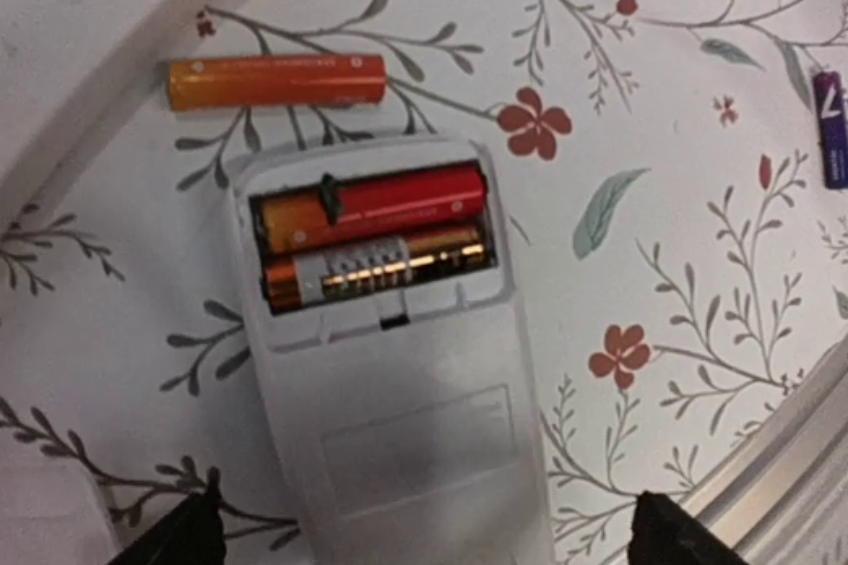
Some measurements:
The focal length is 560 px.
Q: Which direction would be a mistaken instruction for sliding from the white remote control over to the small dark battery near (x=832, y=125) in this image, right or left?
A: Left
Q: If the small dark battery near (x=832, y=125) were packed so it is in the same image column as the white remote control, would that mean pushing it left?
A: Yes
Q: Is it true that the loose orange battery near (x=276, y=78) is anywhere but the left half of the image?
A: No
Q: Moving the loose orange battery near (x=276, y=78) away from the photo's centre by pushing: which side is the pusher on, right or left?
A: Right
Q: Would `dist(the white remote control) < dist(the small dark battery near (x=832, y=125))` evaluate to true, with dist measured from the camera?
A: Yes
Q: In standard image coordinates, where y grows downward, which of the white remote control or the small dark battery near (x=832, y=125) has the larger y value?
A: The white remote control
